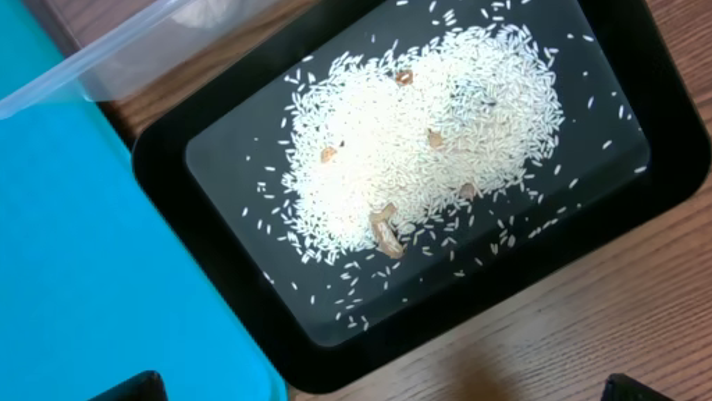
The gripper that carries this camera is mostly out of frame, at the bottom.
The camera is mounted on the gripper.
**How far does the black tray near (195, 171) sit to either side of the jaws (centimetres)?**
Left 12.1 centimetres

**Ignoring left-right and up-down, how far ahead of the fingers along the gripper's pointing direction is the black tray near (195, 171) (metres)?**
0.207 metres

